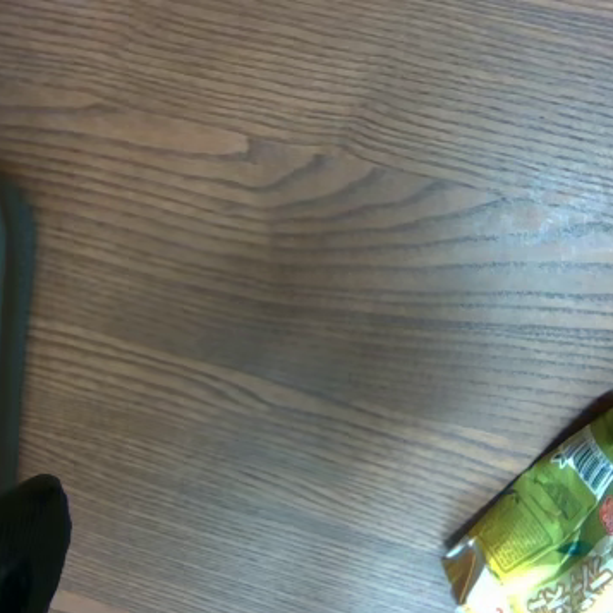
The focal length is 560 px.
the green packet at [552, 558] left/right of gripper: right
the green packet at [552, 558] offset from fingertips along pointing direction: 11.0 cm
